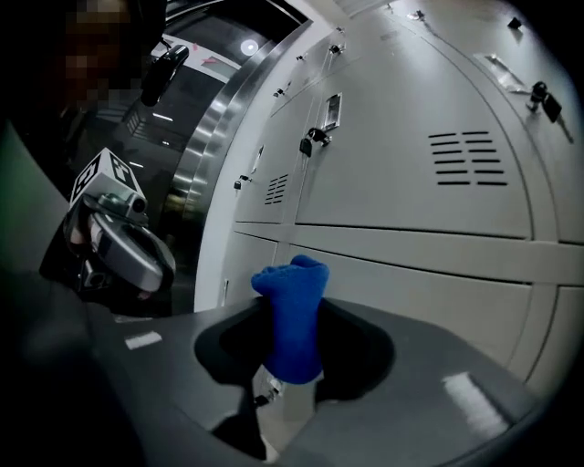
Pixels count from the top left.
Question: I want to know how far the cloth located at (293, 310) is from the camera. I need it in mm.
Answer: 85

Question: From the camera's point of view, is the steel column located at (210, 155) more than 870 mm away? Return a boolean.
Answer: False

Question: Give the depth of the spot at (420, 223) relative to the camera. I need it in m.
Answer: 0.088

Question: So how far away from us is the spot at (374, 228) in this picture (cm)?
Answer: 11.8

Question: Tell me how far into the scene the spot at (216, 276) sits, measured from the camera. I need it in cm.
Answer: 42.9

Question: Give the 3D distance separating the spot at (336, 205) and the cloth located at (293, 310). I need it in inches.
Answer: 4.8

